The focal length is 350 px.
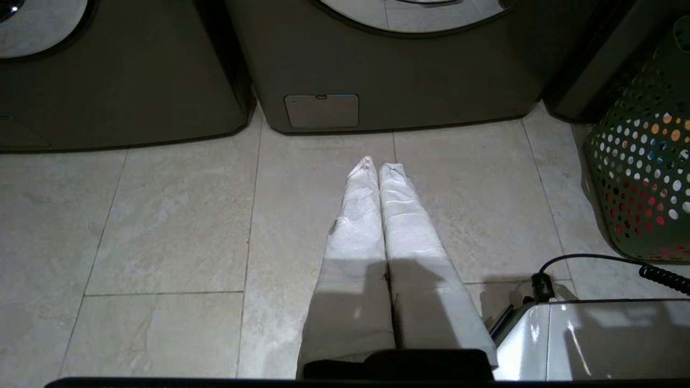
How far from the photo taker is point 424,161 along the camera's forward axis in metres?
0.856

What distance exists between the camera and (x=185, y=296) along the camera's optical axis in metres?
0.724

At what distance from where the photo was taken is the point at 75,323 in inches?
27.76

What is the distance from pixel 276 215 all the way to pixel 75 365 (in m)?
0.482

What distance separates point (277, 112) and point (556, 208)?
2.209 ft

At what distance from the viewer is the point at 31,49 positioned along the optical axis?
0.618m

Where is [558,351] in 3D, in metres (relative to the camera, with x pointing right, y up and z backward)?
(0.265, -0.194, -0.429)

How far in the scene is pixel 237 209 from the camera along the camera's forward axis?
0.810 metres

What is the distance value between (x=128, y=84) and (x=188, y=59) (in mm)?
146

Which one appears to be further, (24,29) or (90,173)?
(90,173)

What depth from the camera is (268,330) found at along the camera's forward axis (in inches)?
27.08

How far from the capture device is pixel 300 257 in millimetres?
754

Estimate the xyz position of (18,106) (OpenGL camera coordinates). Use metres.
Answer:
(-0.686, 0.187, -0.734)

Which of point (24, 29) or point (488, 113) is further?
point (488, 113)

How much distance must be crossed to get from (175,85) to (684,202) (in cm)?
94.5

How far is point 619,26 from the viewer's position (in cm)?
66.7

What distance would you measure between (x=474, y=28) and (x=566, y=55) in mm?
256

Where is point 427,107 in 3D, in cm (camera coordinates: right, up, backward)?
(19.2, 20.5, -81.3)

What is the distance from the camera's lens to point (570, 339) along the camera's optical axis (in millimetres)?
435

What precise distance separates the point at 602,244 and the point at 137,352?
98.5 centimetres
